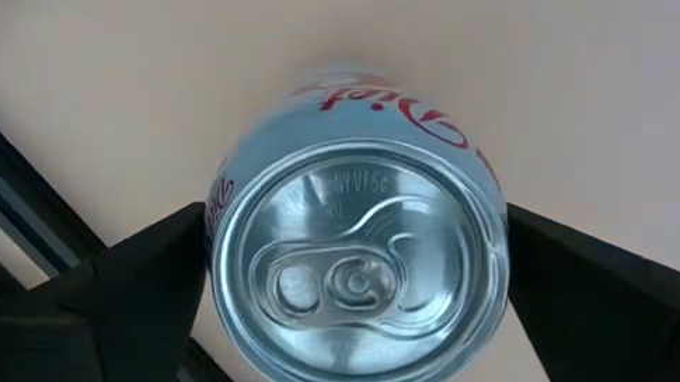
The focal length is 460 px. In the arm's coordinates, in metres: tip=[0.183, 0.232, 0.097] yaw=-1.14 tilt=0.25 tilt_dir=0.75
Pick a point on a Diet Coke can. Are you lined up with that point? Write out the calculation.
Diet Coke can: pixel (355, 259)
Going straight down, the gripper lands at: (351, 224)
Gap right in the image ≈ 0.001 m
Gap up in the image ≈ 0.002 m
Image right, in the arm's axes = (cos(yaw), sin(yaw)) = (cos(-1.14), sin(-1.14)) = (0.418, -0.909)
Image up, in the arm's axes = (-sin(yaw), cos(yaw)) = (0.909, 0.418)
Move = gap right * image right + gap up * image up = 0.001 * (0.418, -0.909) + 0.002 * (0.909, 0.418) = (0.002, 0.000) m
Goal = tip + move = (0.183, 0.232) + (0.002, 0.000) = (0.185, 0.232) m
Length of the move = sqrt(0.002^2 + 0.000^2) = 0.002 m
Lined up (within 0.02 m)? 0.002 < 0.02, so yes
